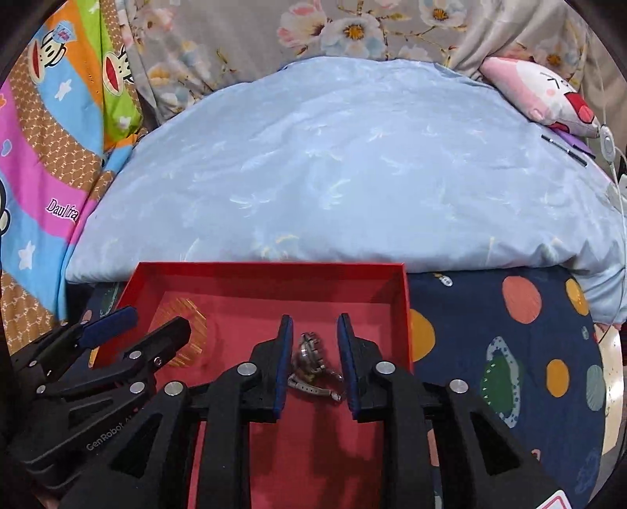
Which is closer to the camera if you compare the point at (314, 275) and the point at (433, 210)?

The point at (314, 275)

What depth would a depth sensor at the camera report for the point at (276, 290)?

Approx. 18.8 cm

The point at (488, 185) or the point at (186, 323), which one's closer?

The point at (186, 323)

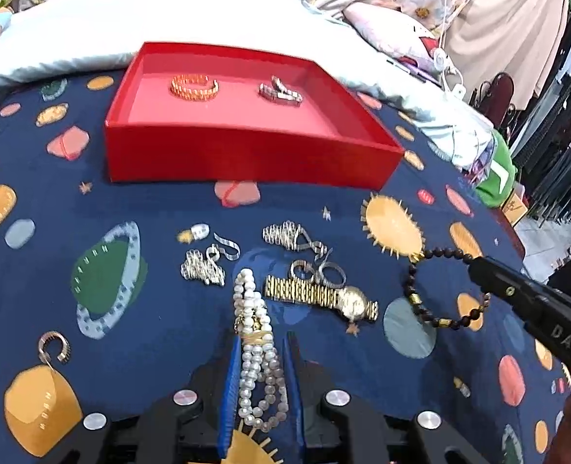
Which is closer to the camera if you compare the point at (183, 409) and the point at (438, 88)?

The point at (183, 409)

What depth would a depth sensor at the camera report for the point at (303, 50)?

Approx. 48.1 cm

The point at (400, 67) or the point at (91, 216), which one's closer?

The point at (91, 216)

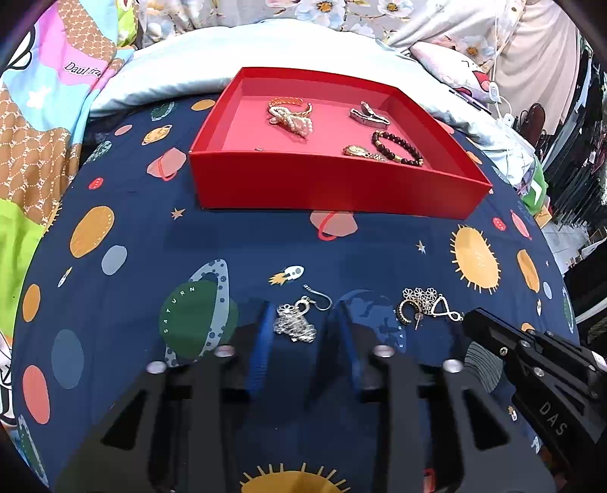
Which is closer to the camera if you compare the point at (422, 355) and the point at (202, 373)?

The point at (202, 373)

What depth would a depth sensor at the camera report for the point at (320, 211)?

Approx. 17.0 cm

